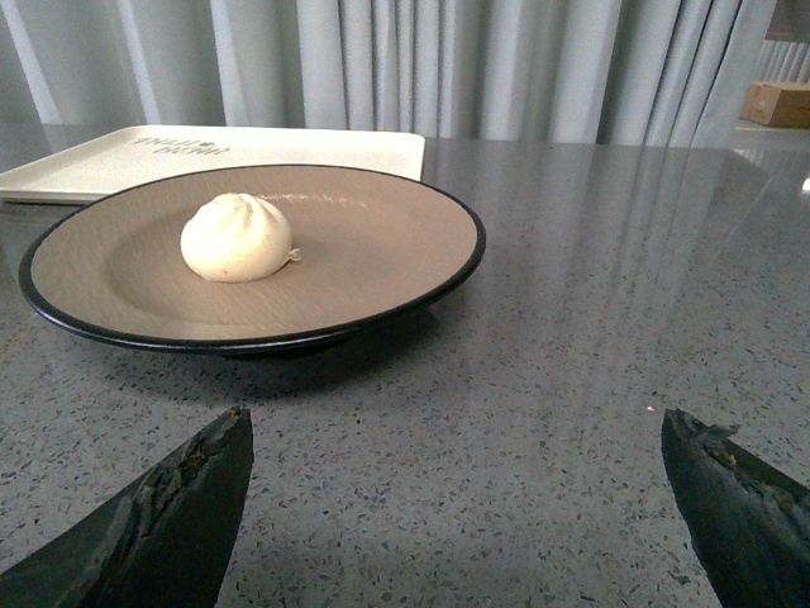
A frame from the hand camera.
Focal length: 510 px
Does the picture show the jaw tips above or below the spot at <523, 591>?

Above.

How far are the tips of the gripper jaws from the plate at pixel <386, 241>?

Roughly 21.2 centimetres.

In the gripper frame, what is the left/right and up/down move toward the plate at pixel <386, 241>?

Left: 2.0 centimetres; down: 4.6 centimetres.

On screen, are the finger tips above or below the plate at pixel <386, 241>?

Below.

